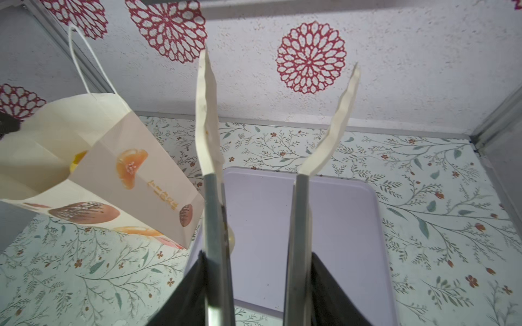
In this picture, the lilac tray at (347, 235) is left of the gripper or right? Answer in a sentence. In the photo, the lilac tray is found to the right of the gripper.
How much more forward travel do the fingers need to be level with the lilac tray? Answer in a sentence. Looking down the gripper's axis, the fingertips are behind the lilac tray by 202 mm.
